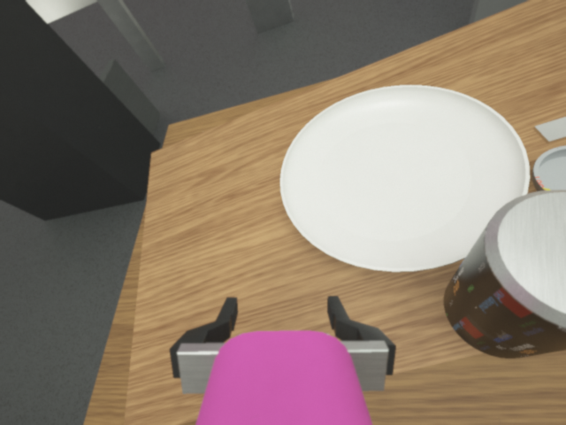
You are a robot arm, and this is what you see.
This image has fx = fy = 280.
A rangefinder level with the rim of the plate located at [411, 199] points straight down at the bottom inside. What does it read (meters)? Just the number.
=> 0.02
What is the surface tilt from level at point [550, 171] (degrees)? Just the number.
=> 0
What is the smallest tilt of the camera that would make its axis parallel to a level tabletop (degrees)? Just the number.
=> 55
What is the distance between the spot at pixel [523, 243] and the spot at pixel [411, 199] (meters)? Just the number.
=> 0.16
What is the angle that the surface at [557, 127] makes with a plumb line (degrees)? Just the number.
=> 90
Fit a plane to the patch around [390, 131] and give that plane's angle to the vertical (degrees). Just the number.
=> 90
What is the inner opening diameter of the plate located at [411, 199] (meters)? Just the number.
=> 0.22
